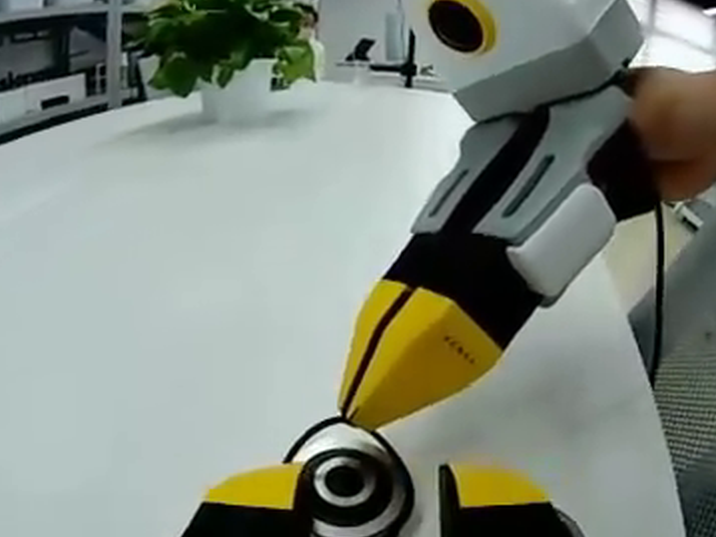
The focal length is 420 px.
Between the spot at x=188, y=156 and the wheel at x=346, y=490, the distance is 0.520 m.
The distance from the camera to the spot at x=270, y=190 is 0.422 m.
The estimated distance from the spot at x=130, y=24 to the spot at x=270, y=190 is 2.888 m.
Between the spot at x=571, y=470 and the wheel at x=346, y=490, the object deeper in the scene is the spot at x=571, y=470.
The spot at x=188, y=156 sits 0.533 m from the camera.
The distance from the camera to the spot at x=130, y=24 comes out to 2.272 m.
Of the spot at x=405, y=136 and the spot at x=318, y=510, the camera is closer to the spot at x=318, y=510.
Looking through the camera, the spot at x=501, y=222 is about 0.115 m away.
